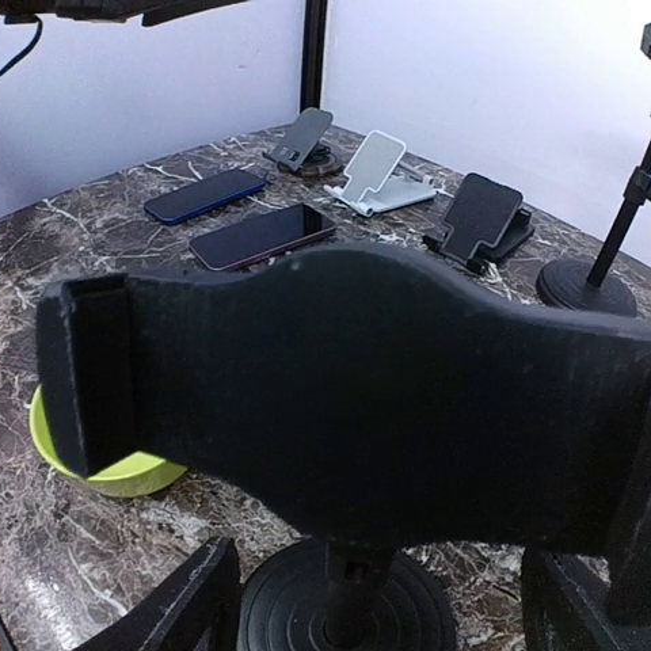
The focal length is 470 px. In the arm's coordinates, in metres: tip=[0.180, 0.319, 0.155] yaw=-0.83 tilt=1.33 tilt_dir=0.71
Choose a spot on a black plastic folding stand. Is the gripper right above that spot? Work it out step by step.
Black plastic folding stand: at (423, 410)
Going straight down, the gripper lands at: (381, 562)
Error right in the image ≈ -0.003 m
Error up in the image ≈ -0.009 m, ignoring height (the point only appears above the landing spot because of the viewpoint)
Image right, in the arm's axes = (cos(yaw), sin(yaw)) = (cos(-0.83), sin(-0.83)) = (0.675, -0.738)
Image up, in the arm's axes = (-sin(yaw), cos(yaw)) = (0.738, 0.675)
Move = error right * image right + error up * image up = -0.003 * (0.675, -0.738) + (-0.009) * (0.738, 0.675) = (-0.009, -0.004) m
Target = tip + move = (0.180, 0.319) + (-0.009, -0.004) = (0.171, 0.315) m
Length of the move = sqrt((-0.009)^2 + (-0.004)^2) = 0.010 m
Lined up (within 0.02 m)? 0.010 < 0.02, so yes
